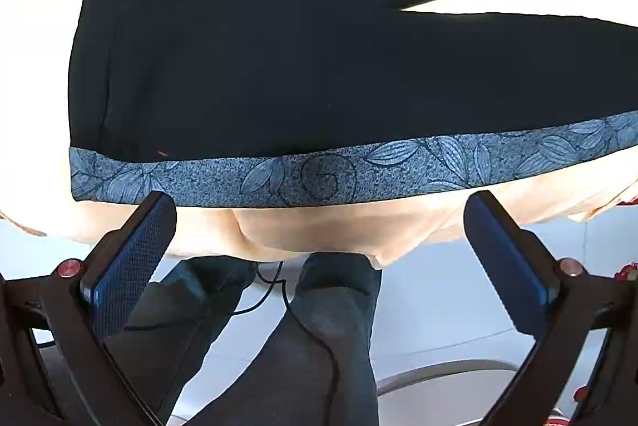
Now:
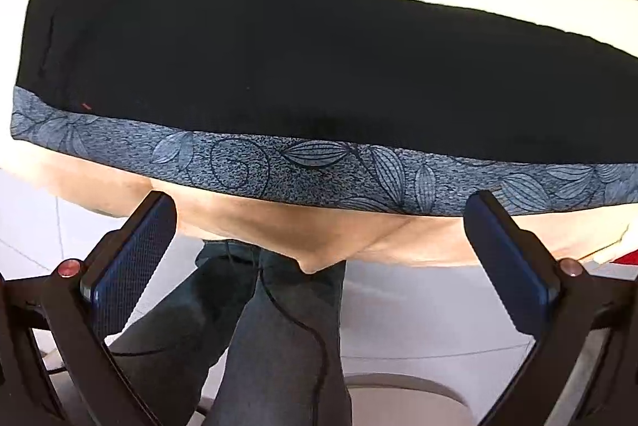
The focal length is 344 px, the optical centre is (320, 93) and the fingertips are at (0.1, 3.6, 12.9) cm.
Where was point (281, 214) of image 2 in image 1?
[370, 212]
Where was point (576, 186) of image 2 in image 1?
[595, 137]
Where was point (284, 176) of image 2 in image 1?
[369, 178]
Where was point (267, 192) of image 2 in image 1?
[356, 196]
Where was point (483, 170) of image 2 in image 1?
[523, 138]
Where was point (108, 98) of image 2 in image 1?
[181, 142]
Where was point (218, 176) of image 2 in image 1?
[309, 191]
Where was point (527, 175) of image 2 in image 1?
[556, 136]
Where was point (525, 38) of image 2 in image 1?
[533, 27]
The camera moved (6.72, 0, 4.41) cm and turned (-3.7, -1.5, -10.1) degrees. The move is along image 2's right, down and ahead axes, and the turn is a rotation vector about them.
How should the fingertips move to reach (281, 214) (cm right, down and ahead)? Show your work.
In image 1: (370, 212)
Lens distortion: small
Corrected for the turn = (370, 212) rotated by (3.7, 1.5, 10.1) degrees = (359, 196)
Shift in x = 359 - 281 = 78 px
Pixels from centre = 359 - 320 = 39 px
Depth = (focal length * move right - pixels from centre * move ahead) / shift = (344 * 6.72 - 39 * 4.41) / 78 = (2311.68 - 171.99) / 78 = 2139.69 / 78 = 27.4 cm
Right of the camera: about -3.2 cm
Down from the camera: about 10.1 cm
Offset = (right, down, depth) - fingertips = (-3.2, 10.1, 27.4) - (0.1, 3.6, 12.9) = (-3.3, 6.5, 14.5) cm
Between the fingers? no
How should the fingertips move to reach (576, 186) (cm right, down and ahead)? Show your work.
In image 1: (595, 137)
Lens distortion: too large to triangulate
Depth: about 23.1 cm
Right of the camera: about 22.5 cm
Down from the camera: about 8.2 cm
Offset = (right, down, depth) - fingertips = (22.5, 8.2, 23.1) - (0.1, 3.6, 12.9) = (22.4, 4.6, 10.2) cm
Between the fingers? no
